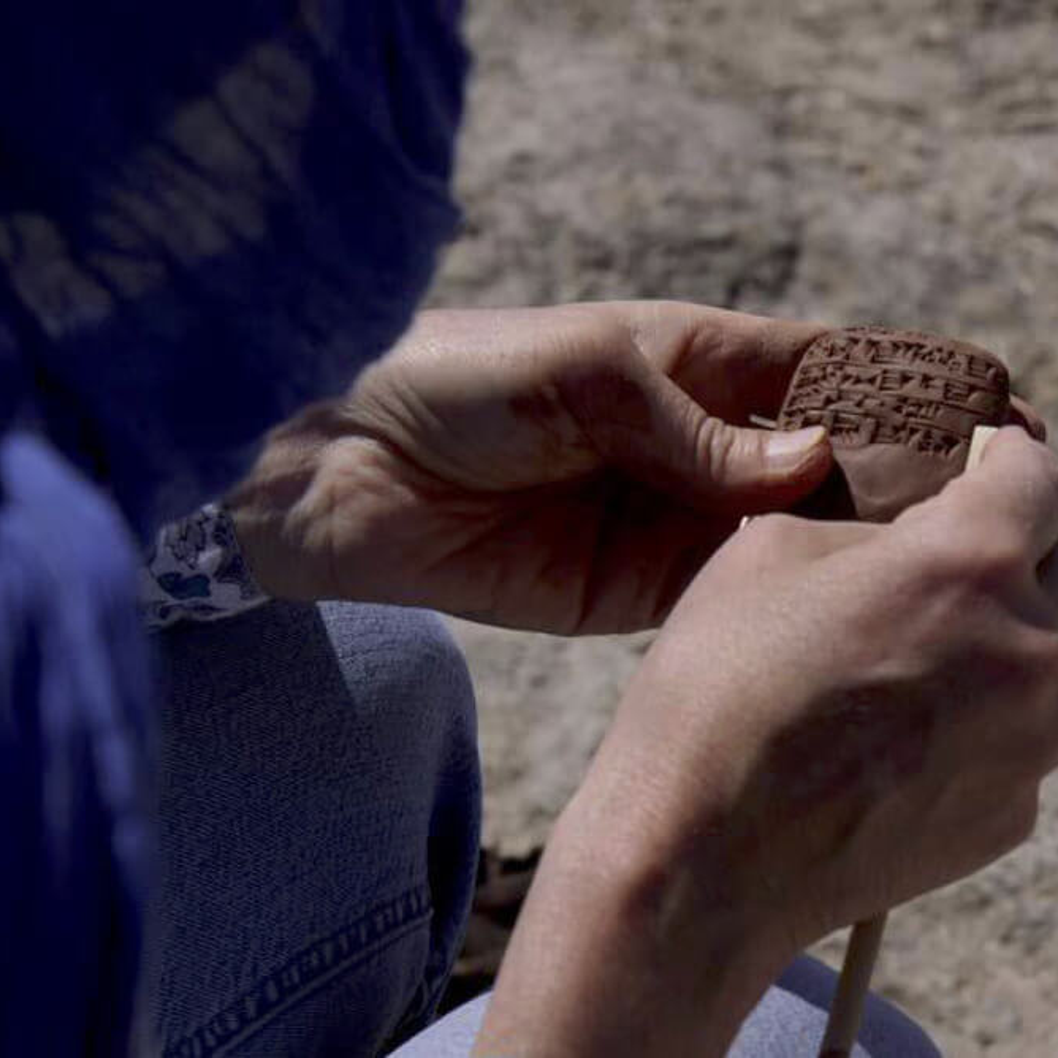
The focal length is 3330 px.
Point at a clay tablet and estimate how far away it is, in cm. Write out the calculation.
Location: (892, 415)
Endpoints: (797, 510), (998, 360)
Size in the image = √((998 − 797)² + (510 − 360)²) = 251 px
Physical size ≈ 5.0 cm
Depth = focal length × physical size / size in the image = 3330 × 5.0 / 251 = 66.3 cm
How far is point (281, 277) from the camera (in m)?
0.52
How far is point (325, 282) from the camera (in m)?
0.53
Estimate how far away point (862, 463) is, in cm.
65.2
